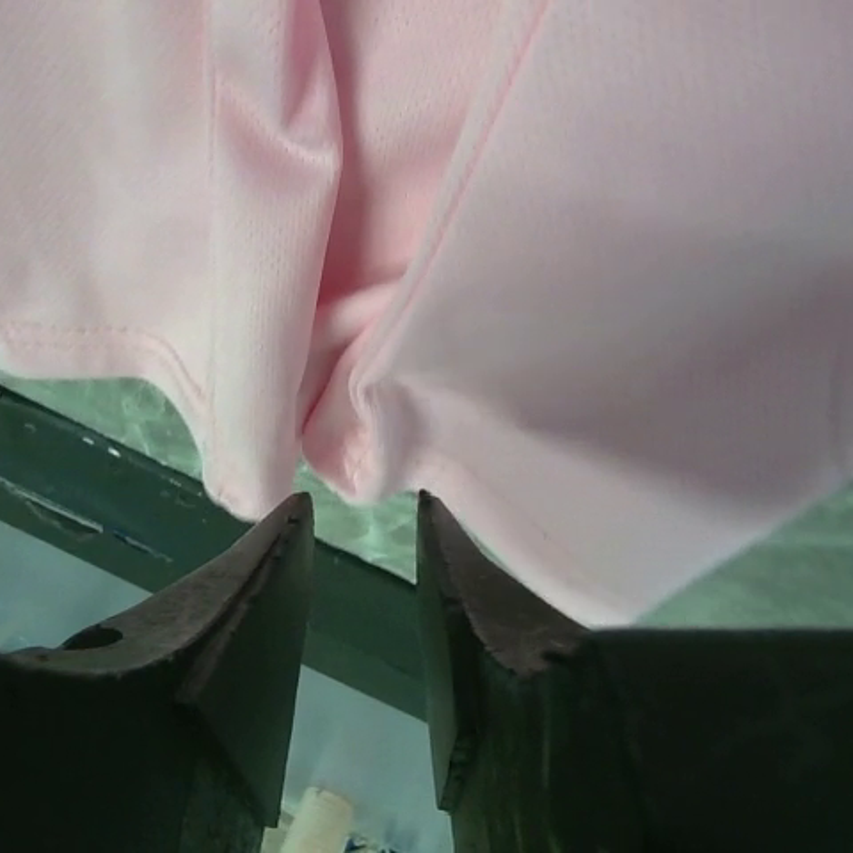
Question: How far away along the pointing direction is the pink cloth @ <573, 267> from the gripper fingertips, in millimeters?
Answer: 25

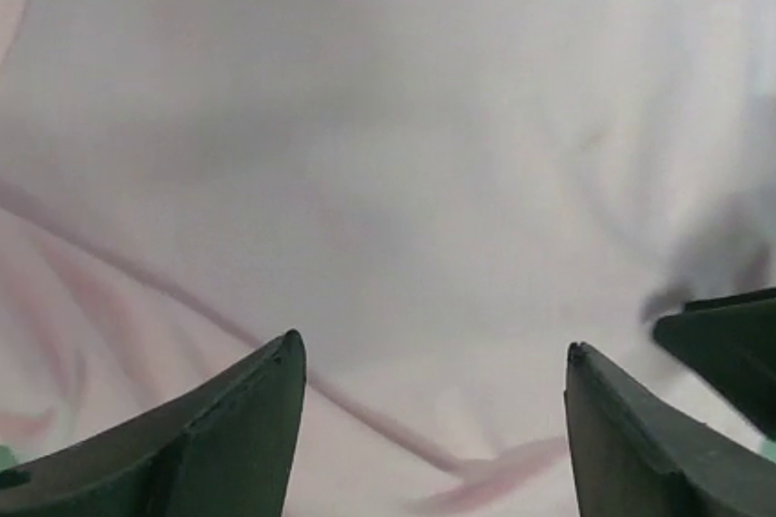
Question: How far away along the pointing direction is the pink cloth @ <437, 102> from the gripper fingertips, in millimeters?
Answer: 130

